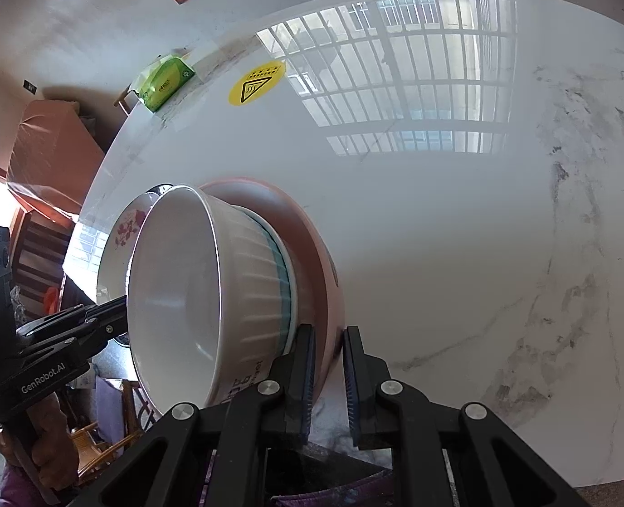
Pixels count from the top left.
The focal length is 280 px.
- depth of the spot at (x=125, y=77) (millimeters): 1249
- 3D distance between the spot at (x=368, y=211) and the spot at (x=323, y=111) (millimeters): 130
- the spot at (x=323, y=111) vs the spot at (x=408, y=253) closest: spot at (x=408, y=253)
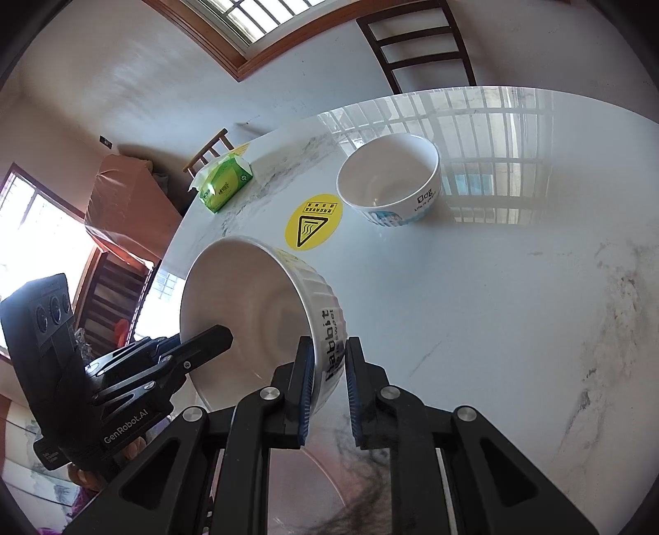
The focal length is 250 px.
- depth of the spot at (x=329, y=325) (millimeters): 107
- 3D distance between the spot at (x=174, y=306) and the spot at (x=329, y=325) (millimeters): 520
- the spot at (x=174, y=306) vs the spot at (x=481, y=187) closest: spot at (x=481, y=187)
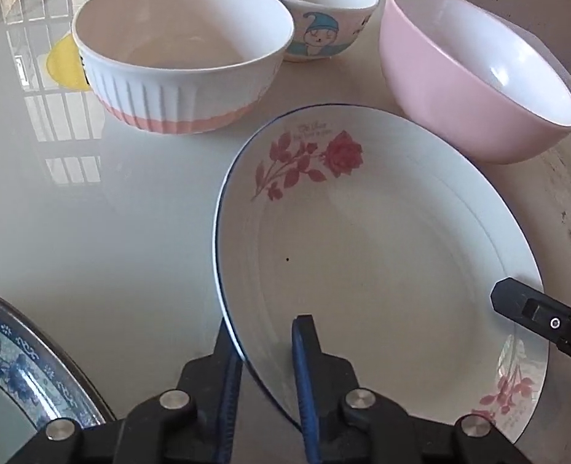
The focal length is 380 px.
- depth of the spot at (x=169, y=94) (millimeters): 149
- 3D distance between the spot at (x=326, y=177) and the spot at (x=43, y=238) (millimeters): 142
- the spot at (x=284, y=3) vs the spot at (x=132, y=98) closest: spot at (x=132, y=98)
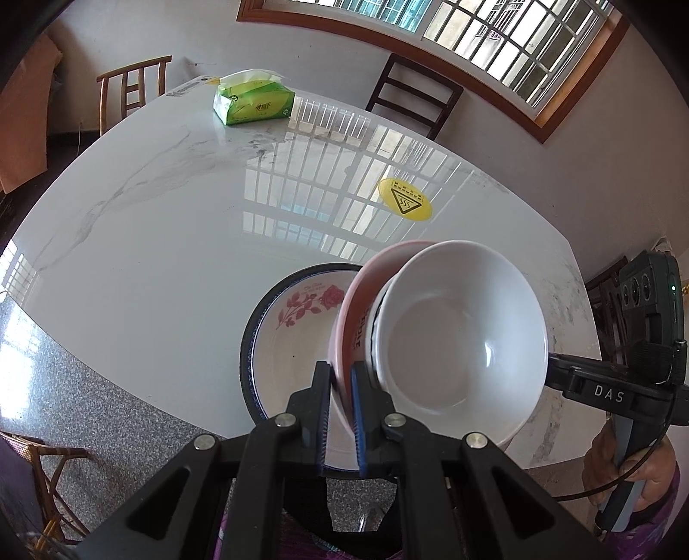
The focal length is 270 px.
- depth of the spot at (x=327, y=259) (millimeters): 298
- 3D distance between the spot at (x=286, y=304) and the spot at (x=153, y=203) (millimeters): 238
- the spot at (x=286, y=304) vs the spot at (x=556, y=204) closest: spot at (x=286, y=304)
